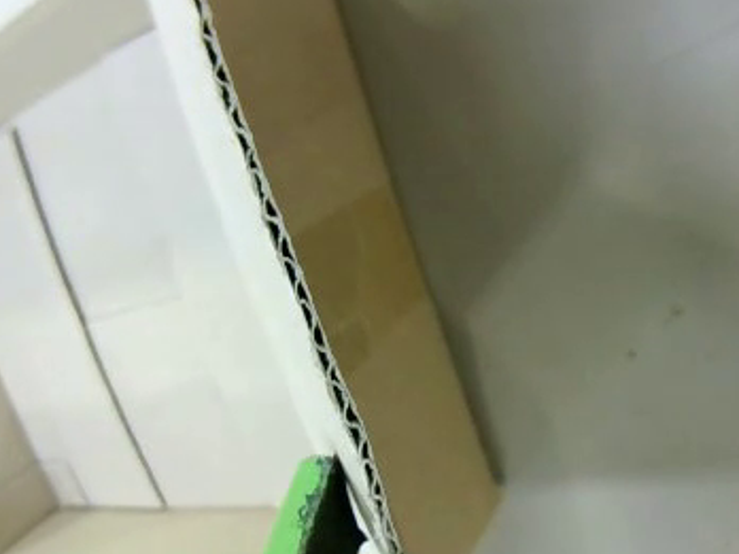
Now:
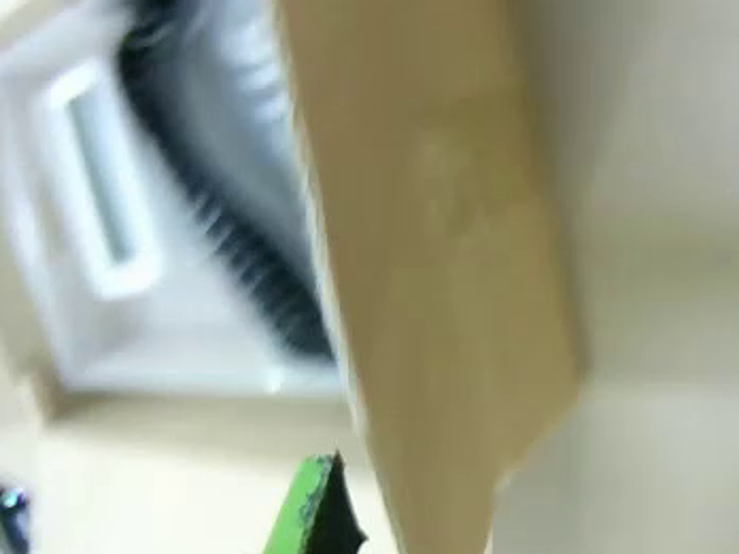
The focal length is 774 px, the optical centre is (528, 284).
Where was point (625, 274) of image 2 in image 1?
[526, 374]
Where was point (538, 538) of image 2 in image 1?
out of view
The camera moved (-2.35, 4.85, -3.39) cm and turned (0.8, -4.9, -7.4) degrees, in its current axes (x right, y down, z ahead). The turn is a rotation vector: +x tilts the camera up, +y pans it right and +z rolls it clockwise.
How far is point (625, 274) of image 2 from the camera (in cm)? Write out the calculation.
Same point in image 1: (526, 374)
Lens distortion: small
Without the rotation = (526, 374) rotated by (-0.8, 4.9, 7.4) degrees = (580, 388)
Shift in y = 388 - 274 = 114 px
Pixels from centre = 388 - 284 = 104 px
Depth = (focal length * move down - pixels from centre * move ahead) / shift = (774 * 4.85 - 104 * (-3.39)) / 114 = (3753.9 - (-352.56)) / 114 = 4106.46 / 114 = 36.0 cm
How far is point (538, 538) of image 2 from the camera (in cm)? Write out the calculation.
Same point in image 1: out of view, so can't triangulate
Depth ≈ 43.1 cm
